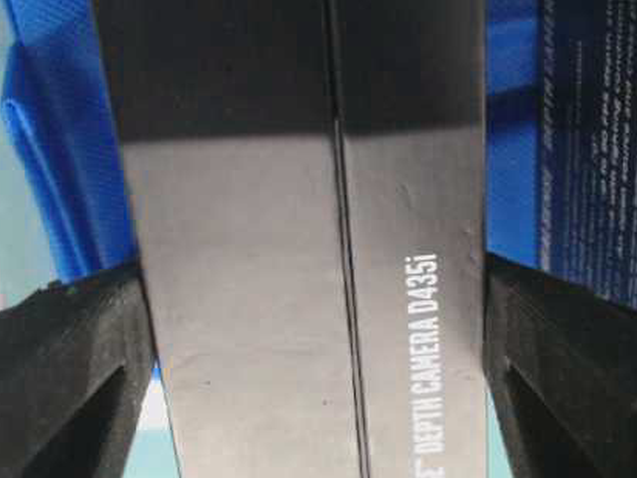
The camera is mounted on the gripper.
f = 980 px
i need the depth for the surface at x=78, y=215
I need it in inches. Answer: 7.7
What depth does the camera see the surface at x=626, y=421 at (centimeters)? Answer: 9.3
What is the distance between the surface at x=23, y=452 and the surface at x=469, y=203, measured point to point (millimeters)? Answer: 69
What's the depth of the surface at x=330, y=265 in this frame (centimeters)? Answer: 14.4
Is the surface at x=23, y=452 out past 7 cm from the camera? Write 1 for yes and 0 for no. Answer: 1
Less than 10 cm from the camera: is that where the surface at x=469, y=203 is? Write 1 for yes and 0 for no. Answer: 0
